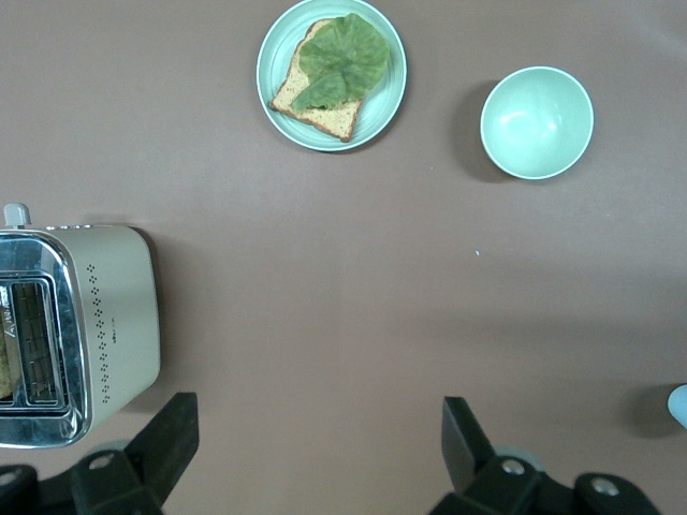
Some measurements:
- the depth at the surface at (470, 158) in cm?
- roughly 56.3 centimetres
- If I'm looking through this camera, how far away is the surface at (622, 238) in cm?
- roughly 56.0 centimetres
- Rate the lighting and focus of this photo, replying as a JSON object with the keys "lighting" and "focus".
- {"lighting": "even, with soft shadows", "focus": "mostly sharp"}
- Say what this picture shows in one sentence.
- It shows a gripper's view of a tabletop with a toaster, a plate of bread topped with a green leaf, and an empty bowl.
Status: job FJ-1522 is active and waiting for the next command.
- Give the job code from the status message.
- FJ-1522
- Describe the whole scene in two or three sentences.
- A plain grey-brown surface is seen from above, with a cream and chrome toaster at the left edge and a mint-green plate holding a slice of bread topped with a green leaf near the top. An empty mint-green bowl sits at the upper right, and part of a light blue object shows at the right edge. Two black gripper fingers reach in from the bottom.
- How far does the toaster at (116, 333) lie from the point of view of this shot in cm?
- roughly 51.2 centimetres
